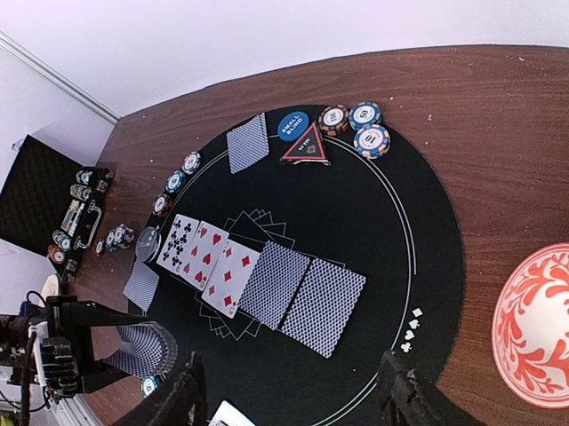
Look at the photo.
what depth is the card at (236, 264) at
(Unit: centimetres) A rough figure will do. -> 35
Before I do anything, I need to know how wide the blue disc at (291, 128) is. (Unit: centimetres) A rough figure will do. -> 5
What is the distance between the camera and the blue disc at (291, 128) in centimetres? A rough figure will do. -> 40
